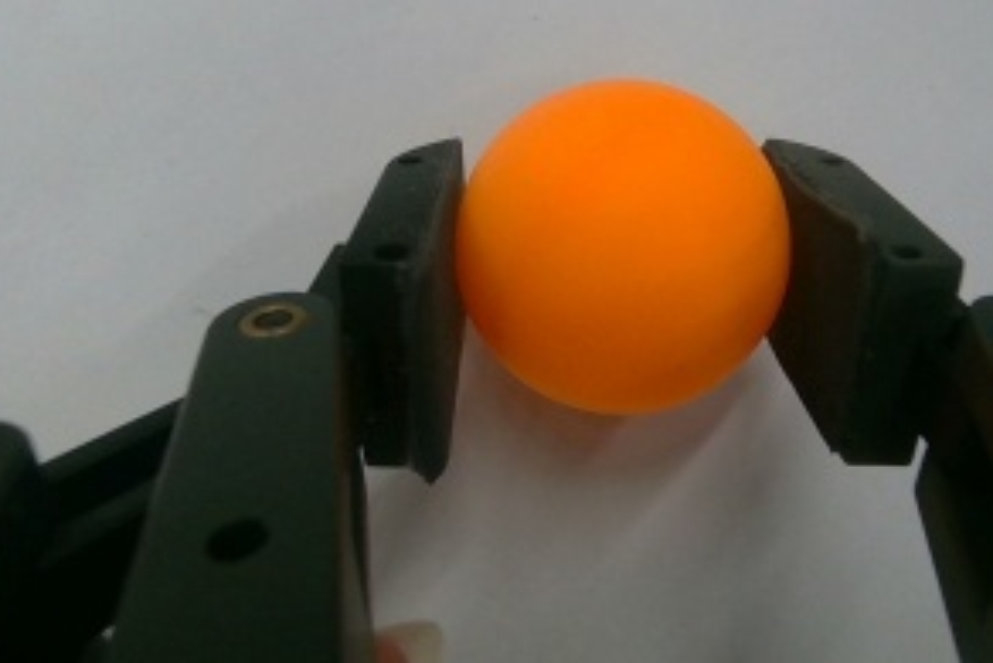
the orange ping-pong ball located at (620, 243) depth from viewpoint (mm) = 80
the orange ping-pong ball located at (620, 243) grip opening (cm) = 4.0
